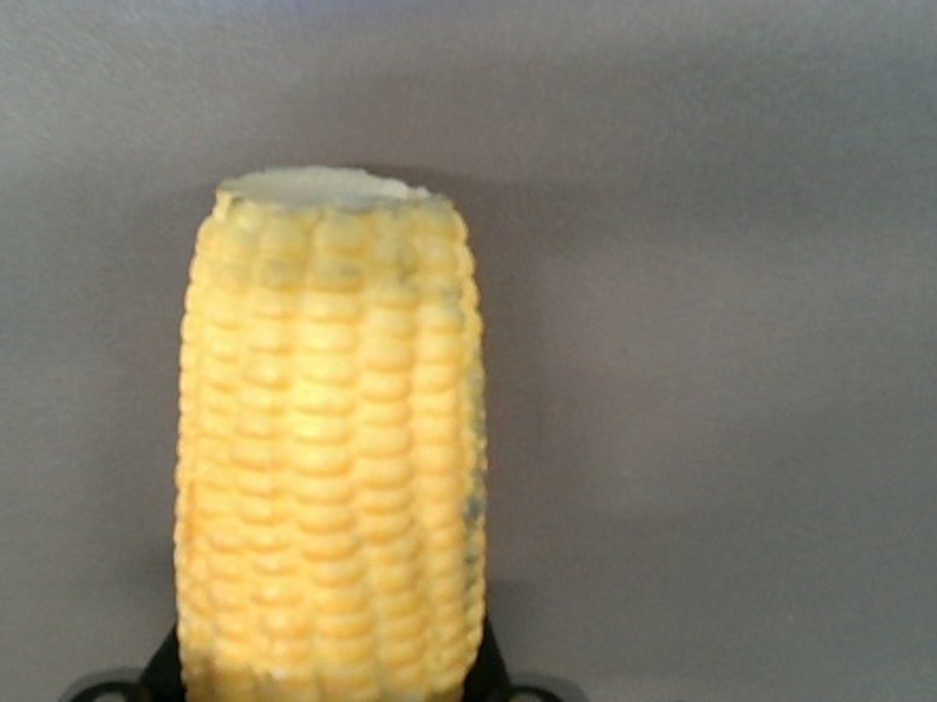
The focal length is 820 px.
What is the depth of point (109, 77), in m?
0.134
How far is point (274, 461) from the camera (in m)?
0.111
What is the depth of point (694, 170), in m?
0.134
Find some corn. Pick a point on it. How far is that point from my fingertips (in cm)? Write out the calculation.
Where the fingertips would meet: at (343, 637), depth ≈ 16.4 cm
Corn: at (333, 431), depth ≈ 10.9 cm
Ahead = object depth - fingertip depth = 10.9 - 16.4 = -5.5 cm
Right of the fingertips ≈ 0.2 cm
Down from the fingertips ≈ -4.7 cm
Straight-line distance = √(ahead² + right² + down²) = √((-5.5)² + 0.2² + (-4.7)²) = 7.2 cm
